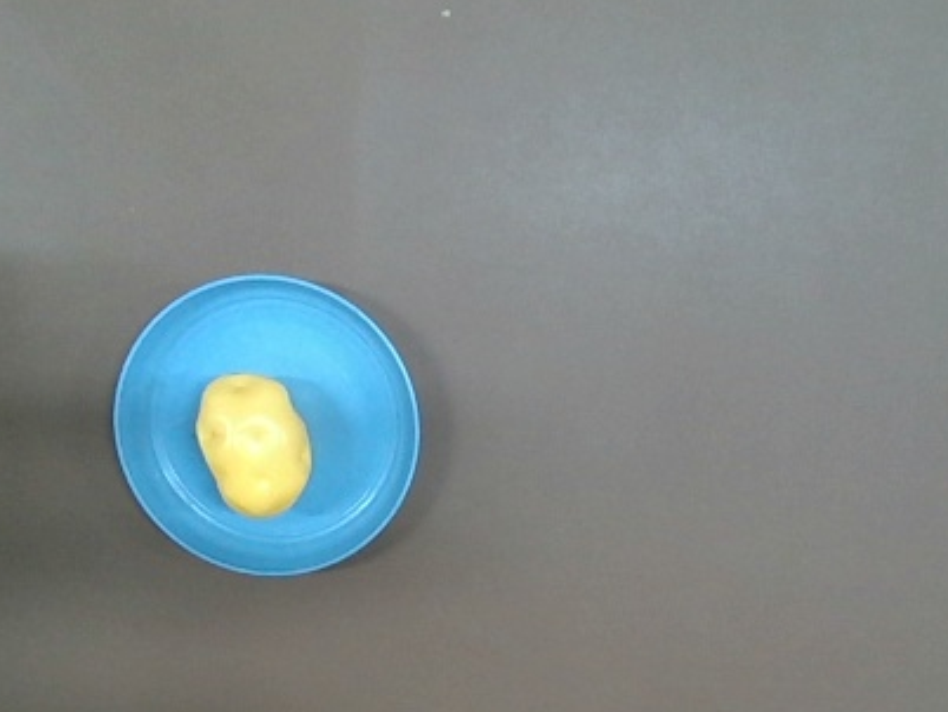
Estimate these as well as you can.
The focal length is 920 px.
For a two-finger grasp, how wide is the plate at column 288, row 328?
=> 197 millimetres.
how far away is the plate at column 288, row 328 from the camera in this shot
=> 592 millimetres.
